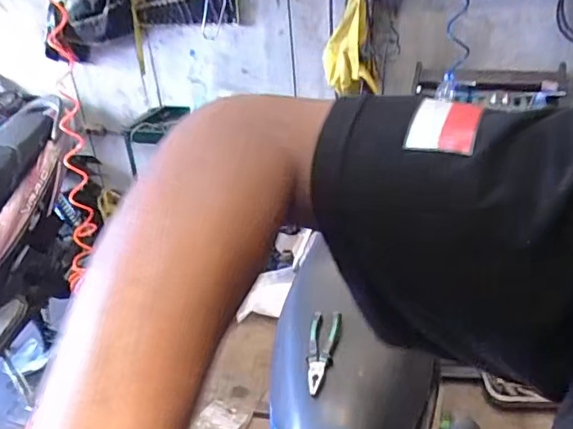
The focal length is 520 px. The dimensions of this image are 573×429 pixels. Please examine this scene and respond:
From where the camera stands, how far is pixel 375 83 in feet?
7.251

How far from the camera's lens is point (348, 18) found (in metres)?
1.822

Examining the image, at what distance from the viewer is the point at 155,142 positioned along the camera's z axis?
272.3 centimetres

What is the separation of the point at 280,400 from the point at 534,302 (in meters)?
0.686

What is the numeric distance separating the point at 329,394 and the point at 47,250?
1.818 metres

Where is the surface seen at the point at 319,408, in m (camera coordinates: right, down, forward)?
(0.054, 0.317, 0.850)

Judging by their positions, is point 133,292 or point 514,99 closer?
point 133,292

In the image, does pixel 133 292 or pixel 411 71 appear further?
pixel 411 71

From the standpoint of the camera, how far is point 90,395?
16.5 cm

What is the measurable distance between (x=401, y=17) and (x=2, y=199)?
167.5 centimetres

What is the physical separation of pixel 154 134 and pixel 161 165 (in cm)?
267.0

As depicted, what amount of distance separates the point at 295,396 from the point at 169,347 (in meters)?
0.724

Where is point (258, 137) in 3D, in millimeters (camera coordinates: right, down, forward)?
(-14, -38, 256)

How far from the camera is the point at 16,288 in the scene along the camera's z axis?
2.148 meters

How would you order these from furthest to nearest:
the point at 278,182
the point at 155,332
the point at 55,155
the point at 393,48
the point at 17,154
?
the point at 55,155 > the point at 17,154 > the point at 393,48 > the point at 278,182 > the point at 155,332

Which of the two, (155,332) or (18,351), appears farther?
(18,351)

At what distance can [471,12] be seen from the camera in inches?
68.38

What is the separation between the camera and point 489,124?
0.793 feet

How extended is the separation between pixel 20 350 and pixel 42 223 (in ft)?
1.945

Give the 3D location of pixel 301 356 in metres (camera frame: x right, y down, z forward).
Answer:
(0.026, 0.244, 0.891)

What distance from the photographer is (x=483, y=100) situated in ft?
6.062

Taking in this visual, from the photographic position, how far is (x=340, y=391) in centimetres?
86.2

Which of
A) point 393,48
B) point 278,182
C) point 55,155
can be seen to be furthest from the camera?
point 55,155
